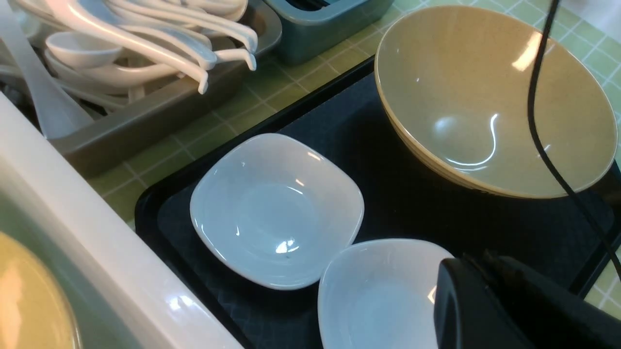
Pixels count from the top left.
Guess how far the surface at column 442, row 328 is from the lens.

10.9 cm or so.

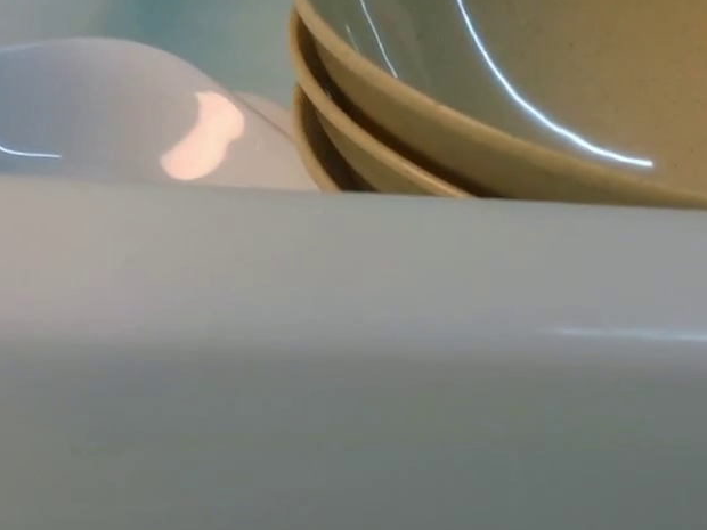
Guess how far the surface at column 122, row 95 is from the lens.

34.1 cm or so.

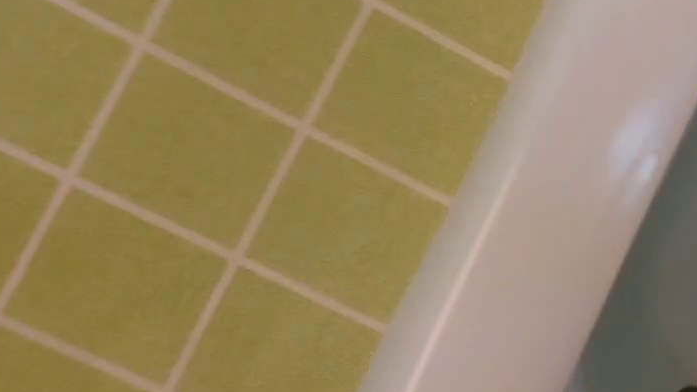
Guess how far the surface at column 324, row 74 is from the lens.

25.0 cm or so.

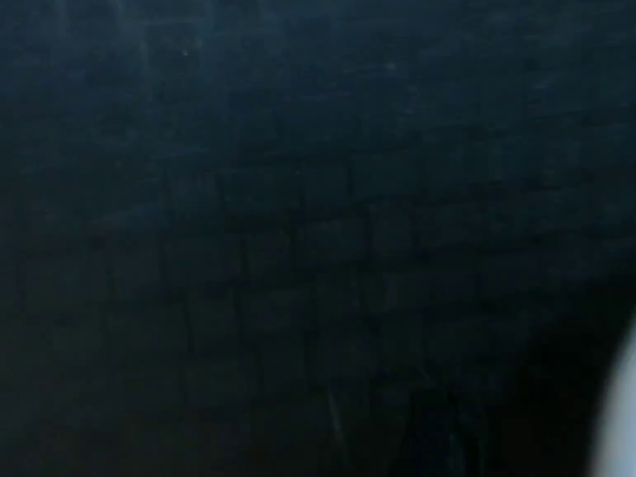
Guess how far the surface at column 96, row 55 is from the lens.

11.6 cm or so.

